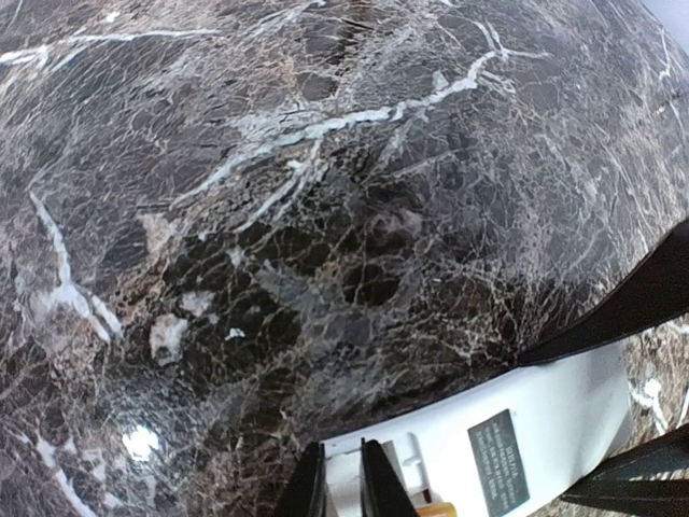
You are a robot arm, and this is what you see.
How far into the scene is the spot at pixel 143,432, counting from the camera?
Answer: approximately 10.0 centimetres
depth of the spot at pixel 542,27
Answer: approximately 19.0 centimetres
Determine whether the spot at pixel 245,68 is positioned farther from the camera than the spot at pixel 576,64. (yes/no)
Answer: no
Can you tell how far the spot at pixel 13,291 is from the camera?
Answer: approximately 10.1 centimetres
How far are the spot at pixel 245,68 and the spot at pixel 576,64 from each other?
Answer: approximately 21.1 centimetres
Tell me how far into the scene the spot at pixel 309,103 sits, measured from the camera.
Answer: approximately 13.9 centimetres
